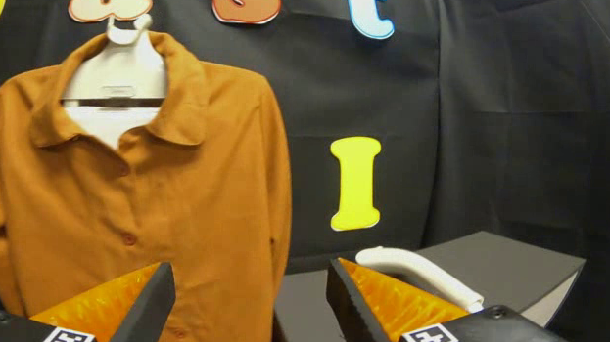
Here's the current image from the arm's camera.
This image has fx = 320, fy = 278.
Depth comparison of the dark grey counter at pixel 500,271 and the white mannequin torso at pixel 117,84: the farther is the dark grey counter.
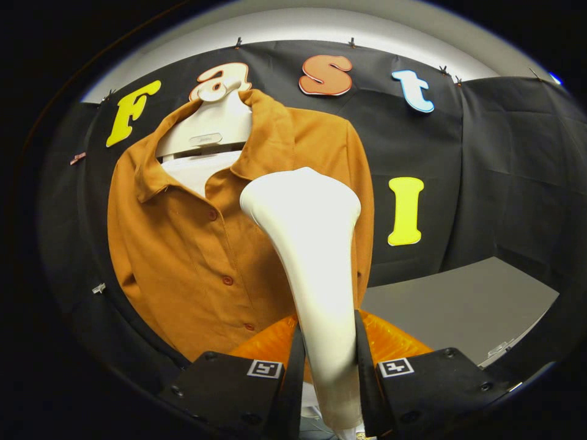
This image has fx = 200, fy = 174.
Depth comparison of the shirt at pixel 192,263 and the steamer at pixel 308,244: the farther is the shirt.
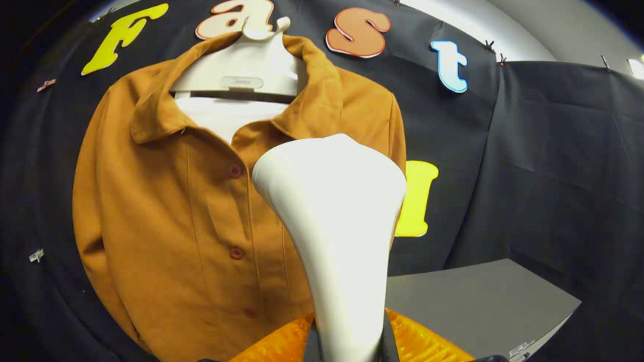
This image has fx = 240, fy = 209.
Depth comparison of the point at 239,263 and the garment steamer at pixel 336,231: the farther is the point at 239,263.
